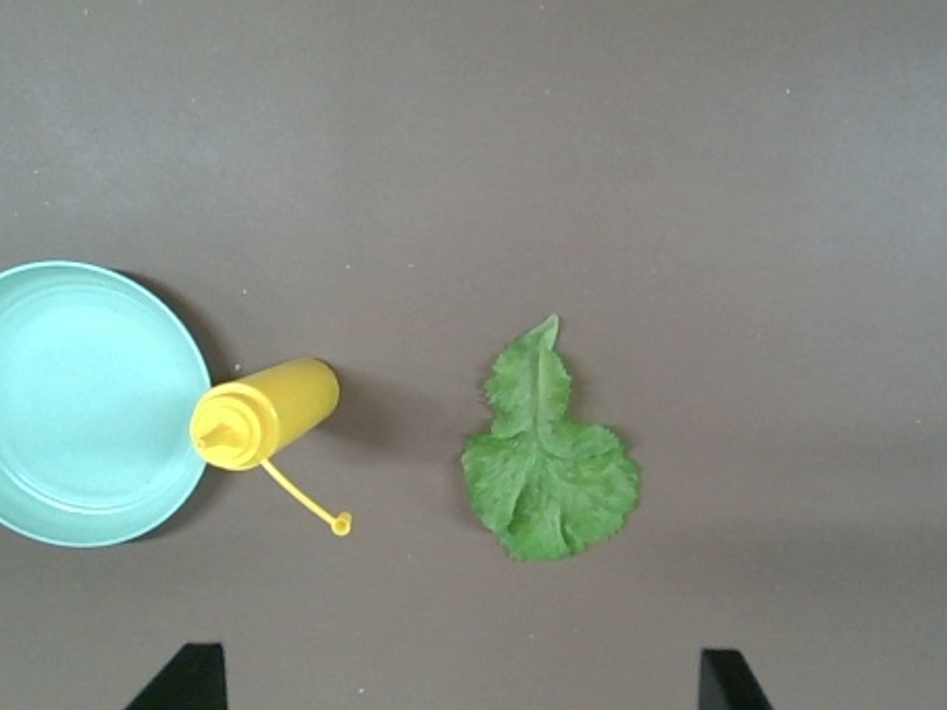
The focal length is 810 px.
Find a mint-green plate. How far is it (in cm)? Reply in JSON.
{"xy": [67, 379], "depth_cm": 56.2}
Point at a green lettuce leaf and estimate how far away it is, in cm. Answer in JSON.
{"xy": [552, 479], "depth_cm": 56.1}
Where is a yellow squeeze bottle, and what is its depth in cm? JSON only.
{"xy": [248, 417], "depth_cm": 41.6}
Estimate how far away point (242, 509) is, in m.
0.579
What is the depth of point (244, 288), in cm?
55.6
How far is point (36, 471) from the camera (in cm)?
57.1
